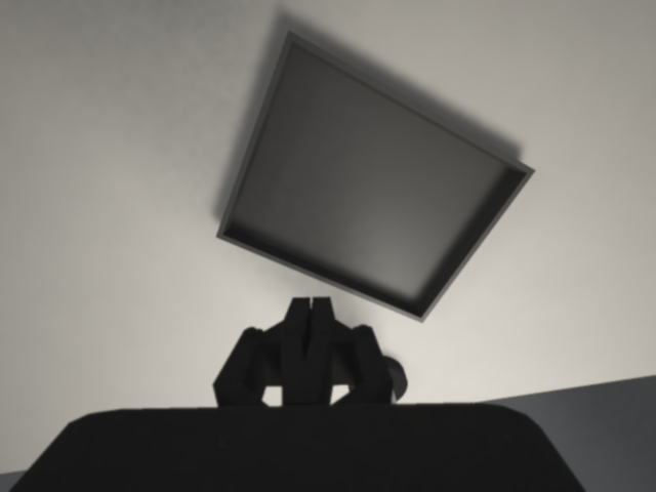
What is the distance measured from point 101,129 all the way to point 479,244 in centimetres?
43.8

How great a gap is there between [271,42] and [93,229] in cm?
30.2

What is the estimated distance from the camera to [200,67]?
0.951 ft

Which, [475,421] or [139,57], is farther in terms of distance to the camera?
[139,57]

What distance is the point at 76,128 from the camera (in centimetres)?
31.2

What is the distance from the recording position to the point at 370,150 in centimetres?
31.8

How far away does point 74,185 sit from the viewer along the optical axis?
0.34 m

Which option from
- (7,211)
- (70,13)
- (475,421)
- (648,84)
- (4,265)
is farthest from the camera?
(4,265)

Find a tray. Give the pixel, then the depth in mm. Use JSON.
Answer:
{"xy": [364, 185], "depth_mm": 333}

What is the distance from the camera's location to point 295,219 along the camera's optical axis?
0.35 m

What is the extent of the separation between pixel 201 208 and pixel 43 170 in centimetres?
17.7

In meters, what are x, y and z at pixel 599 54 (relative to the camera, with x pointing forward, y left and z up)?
(0.287, -0.268, 0.189)

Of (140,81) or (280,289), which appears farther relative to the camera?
(280,289)

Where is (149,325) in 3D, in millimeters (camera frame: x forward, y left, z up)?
(413, 255, -113)

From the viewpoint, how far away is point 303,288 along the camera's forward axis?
390 mm

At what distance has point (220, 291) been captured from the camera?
0.39 m

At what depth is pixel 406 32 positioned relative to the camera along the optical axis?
0.28 metres

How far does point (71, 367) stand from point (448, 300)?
0.57 meters
